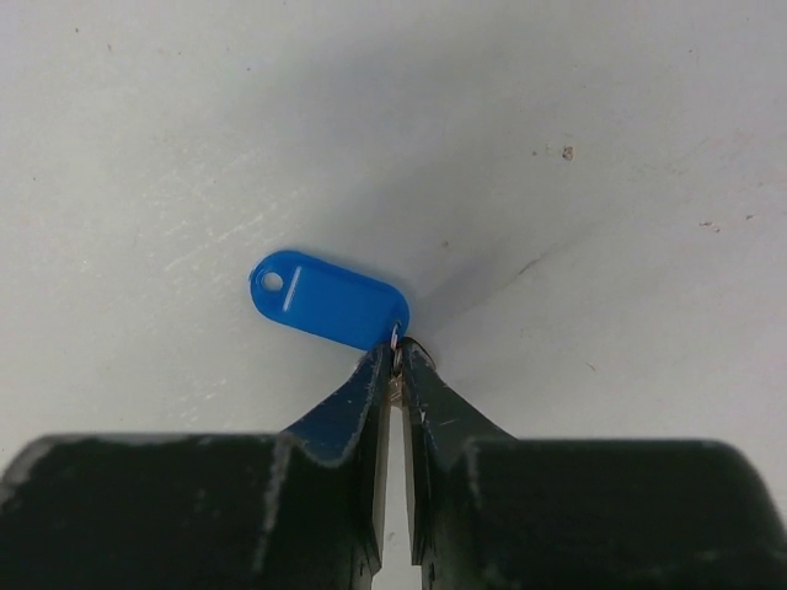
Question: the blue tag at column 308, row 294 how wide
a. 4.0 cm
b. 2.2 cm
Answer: b

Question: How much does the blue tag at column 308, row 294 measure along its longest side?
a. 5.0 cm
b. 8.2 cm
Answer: a

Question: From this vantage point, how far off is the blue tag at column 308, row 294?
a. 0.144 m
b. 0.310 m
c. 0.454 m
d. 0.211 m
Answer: a

